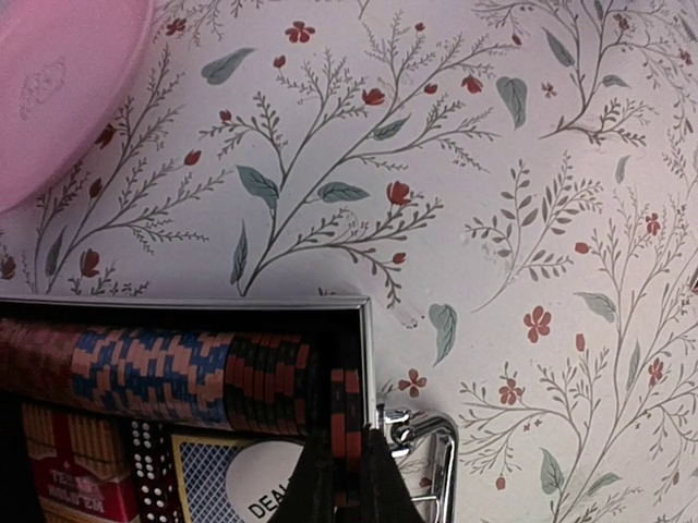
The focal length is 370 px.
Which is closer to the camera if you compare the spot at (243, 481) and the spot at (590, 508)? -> The spot at (243, 481) sits closer.
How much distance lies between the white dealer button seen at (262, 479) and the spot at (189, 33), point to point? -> The distance is about 0.238 m.
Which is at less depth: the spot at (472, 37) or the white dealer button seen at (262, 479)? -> The white dealer button seen at (262, 479), by the look of it.
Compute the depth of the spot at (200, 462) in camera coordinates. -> Roughly 0.130 m from the viewpoint.
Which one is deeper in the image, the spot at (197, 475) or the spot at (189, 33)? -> Looks like the spot at (189, 33).
